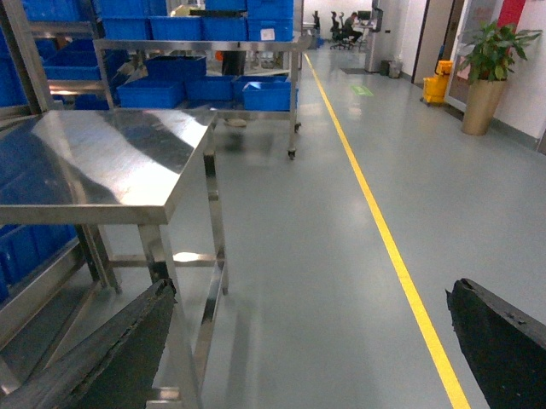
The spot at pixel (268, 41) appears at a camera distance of 257.0 cm.
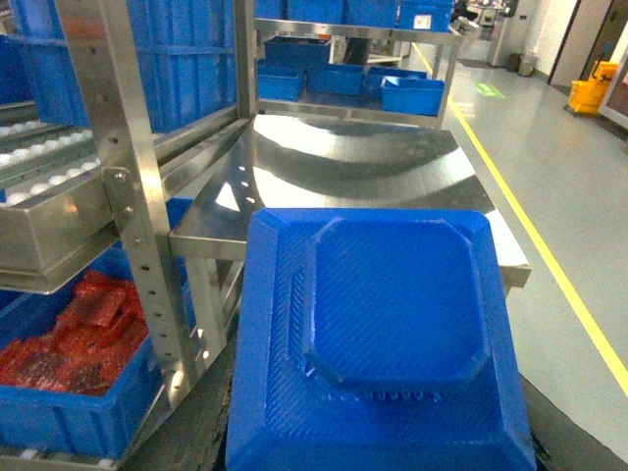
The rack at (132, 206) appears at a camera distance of 52.3 cm.
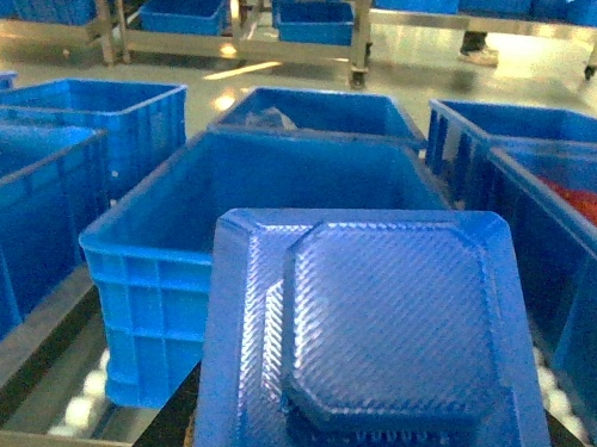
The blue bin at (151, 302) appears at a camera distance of 37.5 cm.
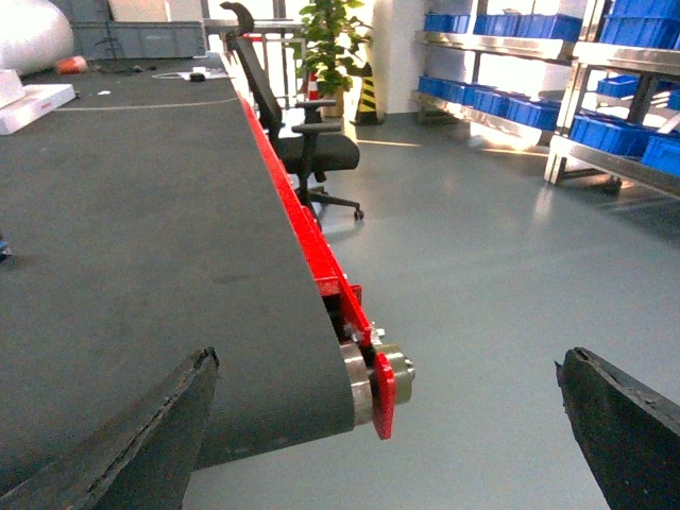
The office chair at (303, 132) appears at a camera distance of 202.1 cm.
